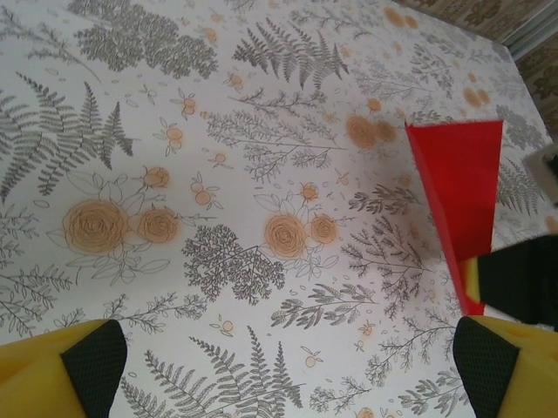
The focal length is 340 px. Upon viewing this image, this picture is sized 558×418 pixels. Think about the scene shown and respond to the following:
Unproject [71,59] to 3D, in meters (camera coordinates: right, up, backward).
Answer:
(-0.170, 0.121, -0.270)

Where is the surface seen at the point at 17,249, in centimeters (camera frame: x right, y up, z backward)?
(-16.5, -2.5, -21.0)

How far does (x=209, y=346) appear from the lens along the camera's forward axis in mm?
238

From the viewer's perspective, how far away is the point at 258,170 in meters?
0.311

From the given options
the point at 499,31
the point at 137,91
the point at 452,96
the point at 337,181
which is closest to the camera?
the point at 137,91

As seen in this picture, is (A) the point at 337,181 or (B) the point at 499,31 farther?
(B) the point at 499,31

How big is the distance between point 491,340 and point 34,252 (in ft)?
0.805

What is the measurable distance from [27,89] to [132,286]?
165mm

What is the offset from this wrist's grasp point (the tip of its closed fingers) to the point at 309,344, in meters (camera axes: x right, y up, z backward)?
(0.021, -0.074, -0.178)

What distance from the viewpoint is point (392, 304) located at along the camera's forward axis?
1.064 feet

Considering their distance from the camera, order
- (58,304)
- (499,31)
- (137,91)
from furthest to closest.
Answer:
(499,31) → (137,91) → (58,304)

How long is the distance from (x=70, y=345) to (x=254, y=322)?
194 millimetres

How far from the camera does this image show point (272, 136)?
33.4cm

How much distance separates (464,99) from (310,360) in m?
0.481

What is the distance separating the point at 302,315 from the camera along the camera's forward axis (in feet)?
0.914

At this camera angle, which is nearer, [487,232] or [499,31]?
[487,232]

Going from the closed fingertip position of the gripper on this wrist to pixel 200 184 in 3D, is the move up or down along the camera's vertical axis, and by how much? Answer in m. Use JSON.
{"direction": "up", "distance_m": 0.055}

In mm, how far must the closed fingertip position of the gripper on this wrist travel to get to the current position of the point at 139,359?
167

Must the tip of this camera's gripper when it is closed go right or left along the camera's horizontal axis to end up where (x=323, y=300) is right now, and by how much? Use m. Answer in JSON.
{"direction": "right", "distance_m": 0.034}

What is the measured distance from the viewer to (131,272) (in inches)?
9.21

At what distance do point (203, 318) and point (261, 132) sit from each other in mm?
179

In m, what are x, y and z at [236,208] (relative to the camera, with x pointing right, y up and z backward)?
(-0.038, 0.001, -0.287)

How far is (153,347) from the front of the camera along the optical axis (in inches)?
8.78

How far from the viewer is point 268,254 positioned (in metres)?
0.285

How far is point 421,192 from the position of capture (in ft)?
1.326

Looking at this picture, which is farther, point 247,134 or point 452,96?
point 452,96

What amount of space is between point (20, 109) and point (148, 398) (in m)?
0.218
